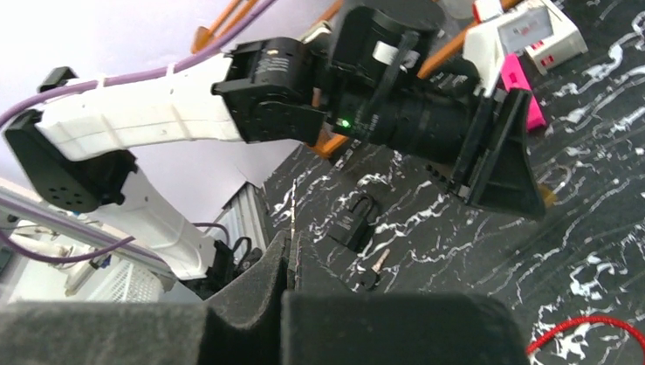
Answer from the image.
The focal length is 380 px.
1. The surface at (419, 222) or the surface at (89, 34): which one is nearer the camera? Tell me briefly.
The surface at (419, 222).
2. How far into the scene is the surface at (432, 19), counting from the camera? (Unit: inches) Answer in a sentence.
Its depth is about 10.1 in.
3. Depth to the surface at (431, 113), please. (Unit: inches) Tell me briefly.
12.1 in.
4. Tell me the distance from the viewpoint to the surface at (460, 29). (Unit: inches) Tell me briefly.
24.6 in, roughly.
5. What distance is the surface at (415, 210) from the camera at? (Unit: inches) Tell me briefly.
Somewhere near 20.5 in.
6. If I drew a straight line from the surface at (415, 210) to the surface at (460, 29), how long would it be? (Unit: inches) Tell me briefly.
Straight line: 12.6 in.
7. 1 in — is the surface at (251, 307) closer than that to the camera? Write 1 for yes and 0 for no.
0
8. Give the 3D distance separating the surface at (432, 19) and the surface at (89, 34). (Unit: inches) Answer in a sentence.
The distance is about 25.6 in.
